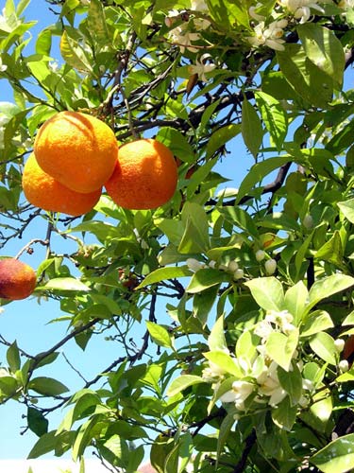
between the cluster of white flowers at (261, 375) and the spot at pixel (327, 170) which is further from camera
the spot at pixel (327, 170)
Looking at this photo, what's the depth of the green leaf at (305, 76)?
1076 millimetres
need distance the white blossom at (271, 385) to the green leaf at (305, 76)
313 millimetres
Roughly how far is the orange fruit at (76, 150) from the cluster of white flowers at (261, 375) in the actual scene?
265 millimetres
